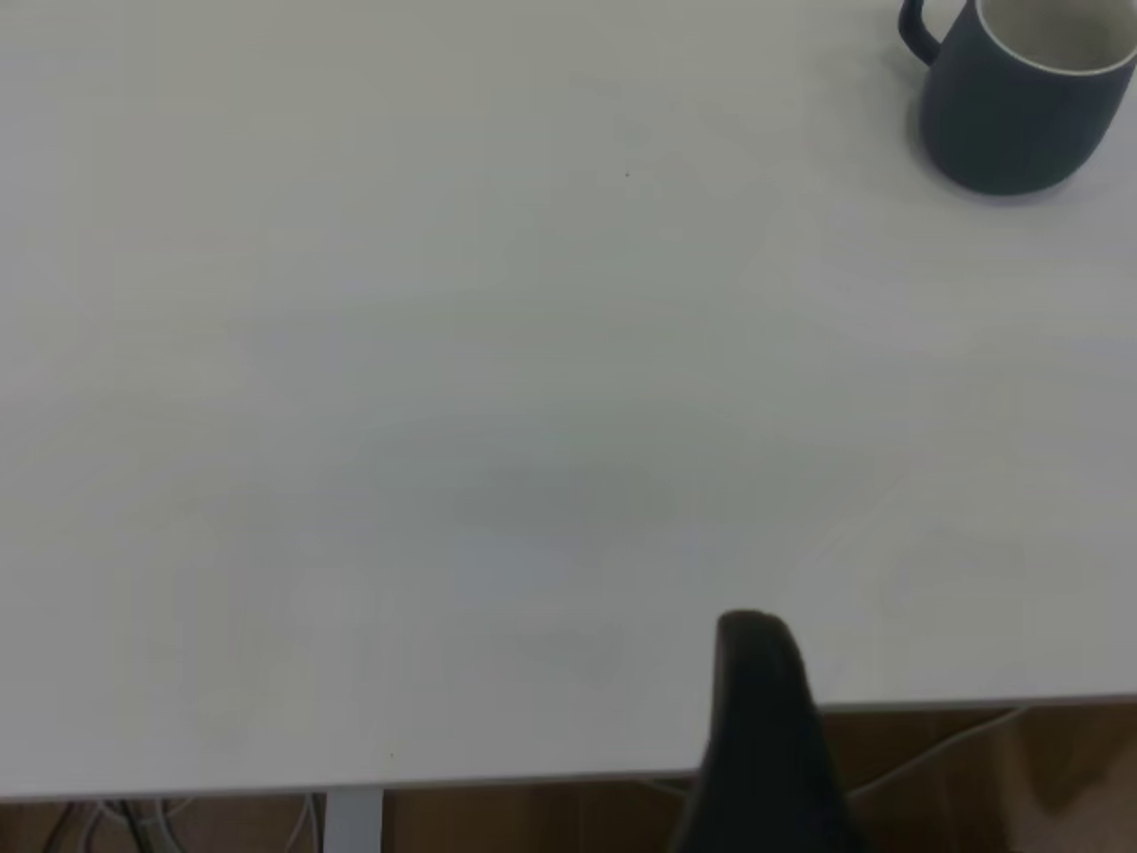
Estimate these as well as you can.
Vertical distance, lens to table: 46 cm.
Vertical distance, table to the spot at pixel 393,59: 0 cm.
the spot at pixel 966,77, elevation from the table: 6 cm.
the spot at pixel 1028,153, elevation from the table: 4 cm.
